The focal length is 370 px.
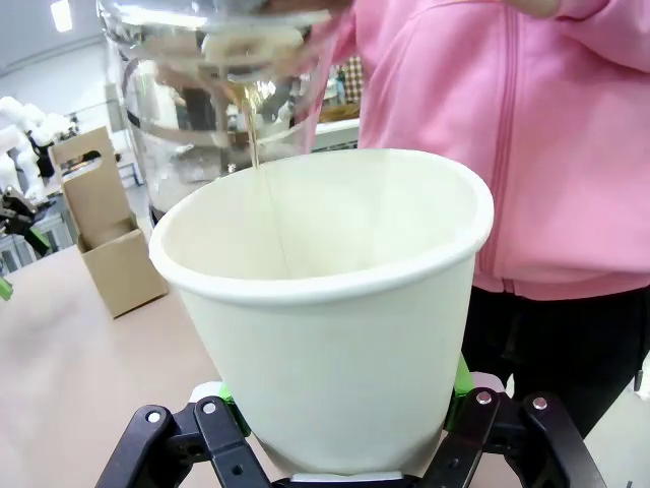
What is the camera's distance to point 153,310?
0.415m

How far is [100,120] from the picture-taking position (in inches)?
199.37

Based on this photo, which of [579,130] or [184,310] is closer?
[579,130]

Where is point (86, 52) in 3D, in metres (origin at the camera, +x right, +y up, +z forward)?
(-3.872, 3.253, 4.506)

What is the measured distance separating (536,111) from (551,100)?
0.044 ft

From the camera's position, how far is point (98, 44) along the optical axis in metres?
4.560

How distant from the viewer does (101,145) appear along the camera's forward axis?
41.3cm

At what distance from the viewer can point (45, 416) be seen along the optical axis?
25.9 cm

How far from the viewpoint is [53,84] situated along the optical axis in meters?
4.349

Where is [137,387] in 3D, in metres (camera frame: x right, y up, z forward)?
(-0.173, -0.125, 0.297)

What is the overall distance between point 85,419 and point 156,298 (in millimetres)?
204

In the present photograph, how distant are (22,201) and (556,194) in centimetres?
56.4

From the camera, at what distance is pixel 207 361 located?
32.6 centimetres

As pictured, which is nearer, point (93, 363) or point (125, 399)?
point (125, 399)

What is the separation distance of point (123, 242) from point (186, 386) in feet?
0.648

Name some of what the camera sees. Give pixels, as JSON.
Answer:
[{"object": "drink", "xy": [253, 142]}]

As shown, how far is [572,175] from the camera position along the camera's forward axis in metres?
0.198

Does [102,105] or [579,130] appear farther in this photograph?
[102,105]
